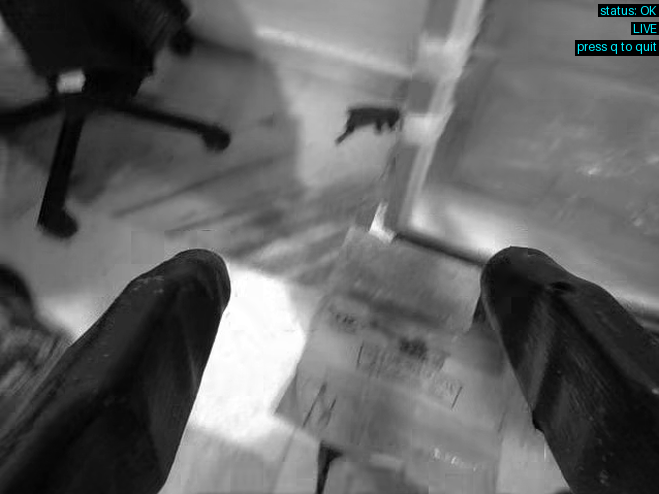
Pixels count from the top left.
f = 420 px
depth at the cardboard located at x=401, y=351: 725mm
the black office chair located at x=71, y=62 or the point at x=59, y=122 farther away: the point at x=59, y=122
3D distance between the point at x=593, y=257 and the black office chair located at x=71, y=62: 669mm
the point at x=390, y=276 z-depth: 585mm
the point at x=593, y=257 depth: 517mm
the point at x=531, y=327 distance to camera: 77mm
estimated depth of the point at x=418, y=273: 584mm
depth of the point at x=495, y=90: 414mm
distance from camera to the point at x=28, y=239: 854mm
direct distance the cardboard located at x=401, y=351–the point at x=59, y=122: 905mm
